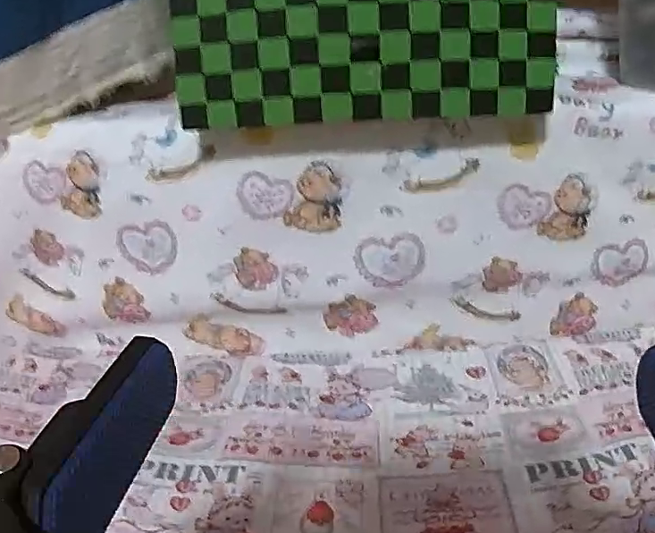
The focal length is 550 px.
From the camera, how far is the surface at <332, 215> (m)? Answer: 0.280 m
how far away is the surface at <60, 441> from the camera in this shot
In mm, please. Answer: 80 mm
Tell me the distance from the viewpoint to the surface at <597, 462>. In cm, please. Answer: 21.7 cm
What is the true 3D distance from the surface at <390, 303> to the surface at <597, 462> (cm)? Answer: 14.2 cm
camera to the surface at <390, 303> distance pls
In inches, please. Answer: 12.0 in
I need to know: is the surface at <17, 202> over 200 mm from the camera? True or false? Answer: True
